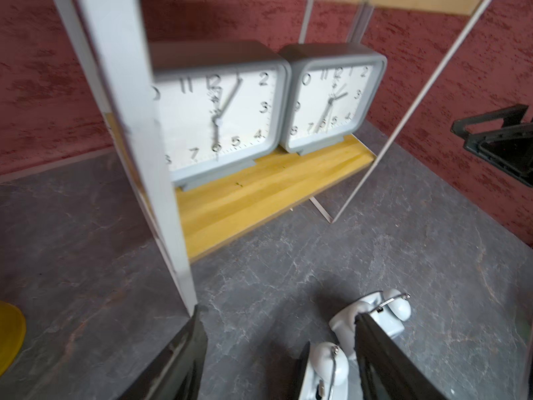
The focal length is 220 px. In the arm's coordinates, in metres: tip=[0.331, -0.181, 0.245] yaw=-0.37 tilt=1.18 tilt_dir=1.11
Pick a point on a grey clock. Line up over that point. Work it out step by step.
Grey clock: pixel (338, 71)
Going straight down, the gripper lands at: (237, 375)
Offset right in the picture: about 0.064 m
Offset up in the picture: about 0.239 m
Picture right, in the arm's axes = (cos(yaw), sin(yaw)) = (cos(-0.37), sin(-0.37)) = (0.932, -0.362)
Picture up, in the arm's axes = (-sin(yaw), cos(yaw)) = (0.362, 0.932)
Move = offset right * picture right + offset up * picture up = 0.064 * (0.932, -0.362) + 0.239 * (0.362, 0.932) = (0.146, 0.200) m
Goal = tip + move = (0.331, -0.181) + (0.146, 0.200) = (0.477, 0.019) m
Length of the move = sqrt(0.146^2 + 0.200^2) = 0.248 m
Lined up already (within 0.02 m)? 0.248 >= 0.02, so no
